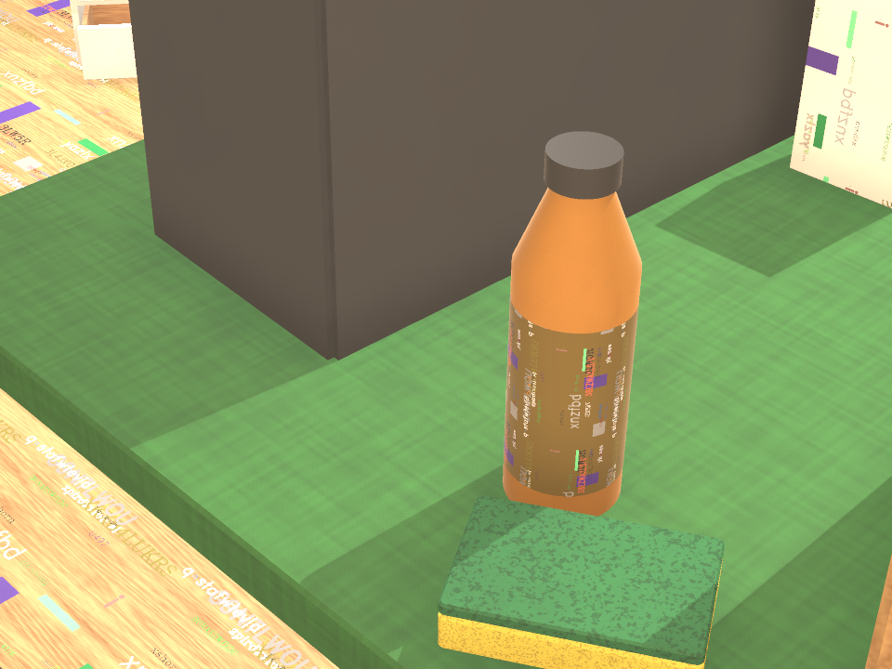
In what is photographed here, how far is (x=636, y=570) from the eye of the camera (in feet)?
2.051

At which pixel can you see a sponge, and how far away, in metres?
(579, 590), 0.616 metres

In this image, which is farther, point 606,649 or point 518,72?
point 518,72

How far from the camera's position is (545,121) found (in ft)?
2.636

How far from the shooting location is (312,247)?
748 millimetres

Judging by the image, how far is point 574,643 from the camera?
0.603m

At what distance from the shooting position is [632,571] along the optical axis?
62.5 centimetres

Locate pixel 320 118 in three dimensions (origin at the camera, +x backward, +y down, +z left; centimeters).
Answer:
(-70.2, -9.5, 5.5)

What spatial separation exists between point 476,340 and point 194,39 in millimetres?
199

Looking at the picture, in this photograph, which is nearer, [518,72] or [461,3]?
[461,3]

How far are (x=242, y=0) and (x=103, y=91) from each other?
1.997 meters

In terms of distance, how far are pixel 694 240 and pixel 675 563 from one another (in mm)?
284

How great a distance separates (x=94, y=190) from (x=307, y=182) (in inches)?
8.90

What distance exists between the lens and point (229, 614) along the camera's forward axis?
1.668 meters

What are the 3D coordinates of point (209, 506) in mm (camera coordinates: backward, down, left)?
(-690, 75, 102)

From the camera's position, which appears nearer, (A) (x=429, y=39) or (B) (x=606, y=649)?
(B) (x=606, y=649)

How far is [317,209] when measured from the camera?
73.1cm

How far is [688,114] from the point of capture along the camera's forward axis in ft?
2.905
